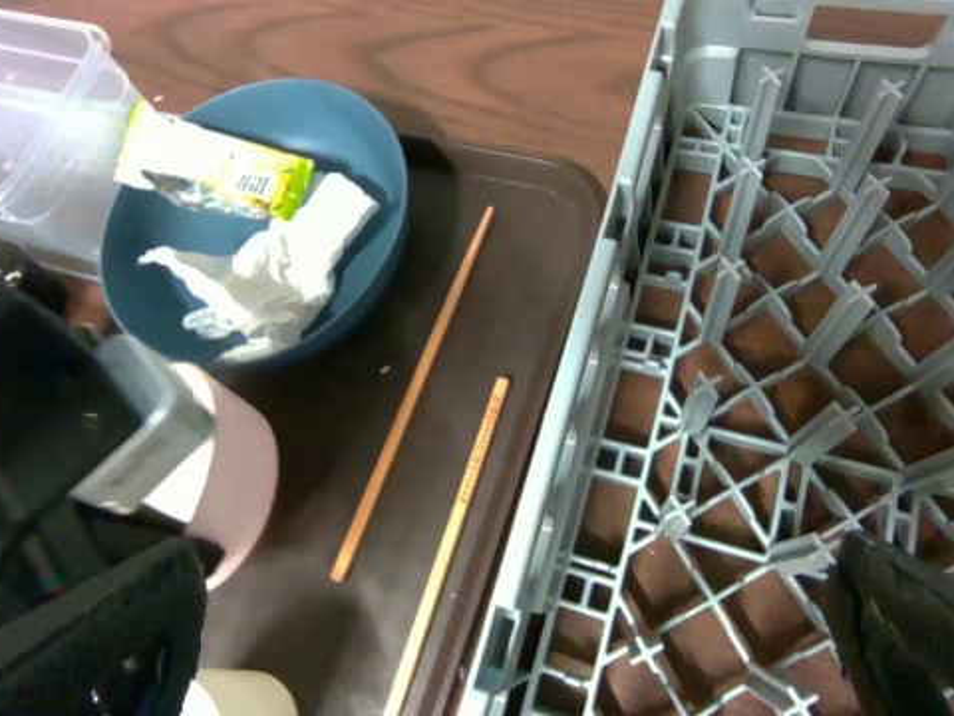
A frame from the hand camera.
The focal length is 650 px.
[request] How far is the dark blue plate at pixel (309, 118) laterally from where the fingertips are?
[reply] left by 0.133 metres
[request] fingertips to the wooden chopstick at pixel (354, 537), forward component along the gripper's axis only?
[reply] ~0.207 metres
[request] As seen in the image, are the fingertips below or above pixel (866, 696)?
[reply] above
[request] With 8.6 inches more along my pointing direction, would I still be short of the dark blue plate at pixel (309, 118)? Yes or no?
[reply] yes
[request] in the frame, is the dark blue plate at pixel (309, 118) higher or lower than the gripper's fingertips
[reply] higher
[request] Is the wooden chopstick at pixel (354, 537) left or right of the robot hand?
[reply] left
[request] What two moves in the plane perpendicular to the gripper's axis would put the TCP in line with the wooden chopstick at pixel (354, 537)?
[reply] left by 0.084 metres and down by 0.166 metres
